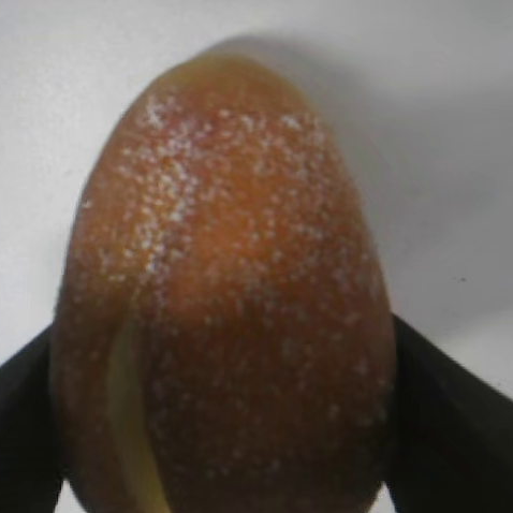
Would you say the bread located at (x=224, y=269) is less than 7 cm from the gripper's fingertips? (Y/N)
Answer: Y
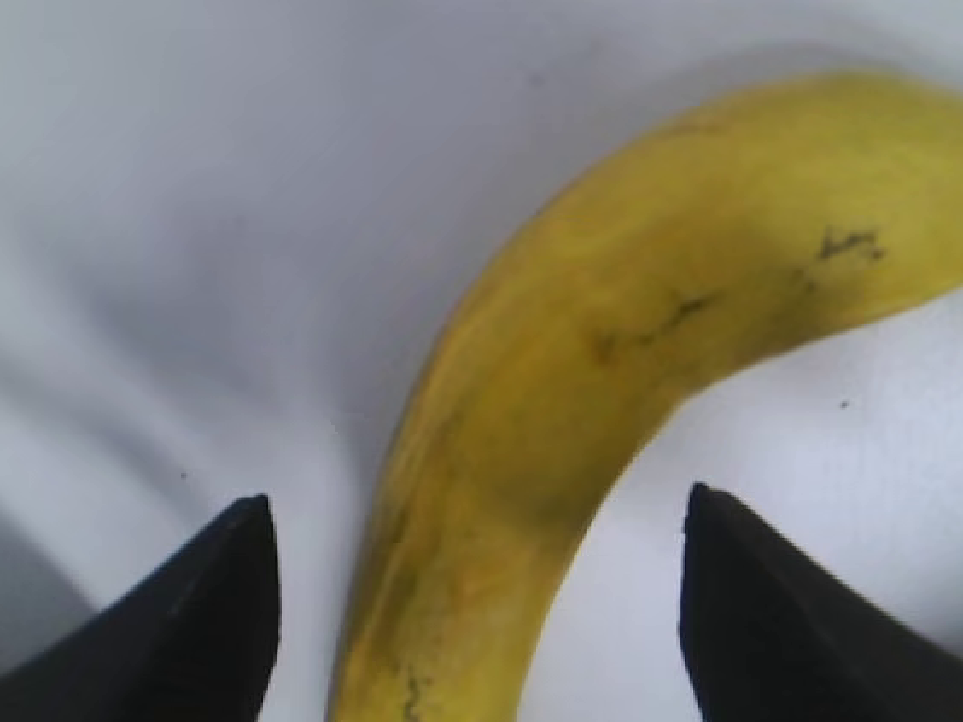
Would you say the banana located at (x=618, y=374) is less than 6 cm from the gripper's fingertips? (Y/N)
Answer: Y
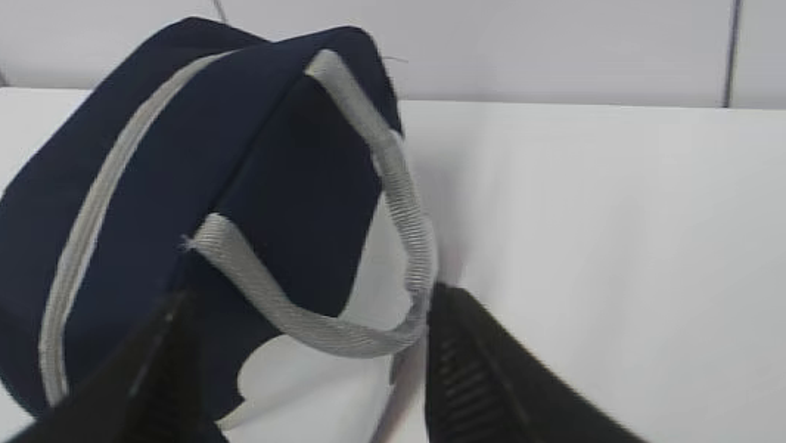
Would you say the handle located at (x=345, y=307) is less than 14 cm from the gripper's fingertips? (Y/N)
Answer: N
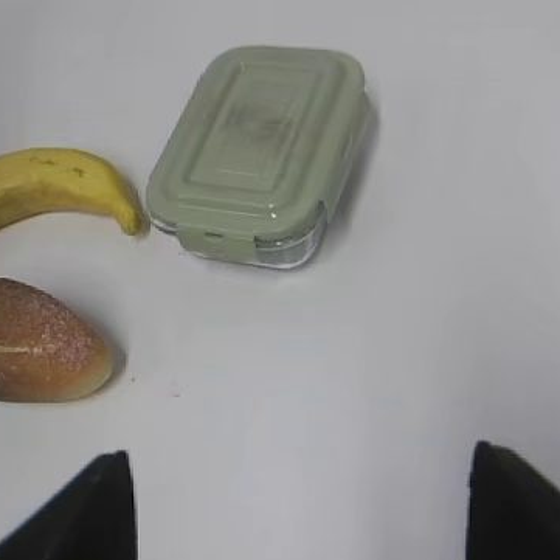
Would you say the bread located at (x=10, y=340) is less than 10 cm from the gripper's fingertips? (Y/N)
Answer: N
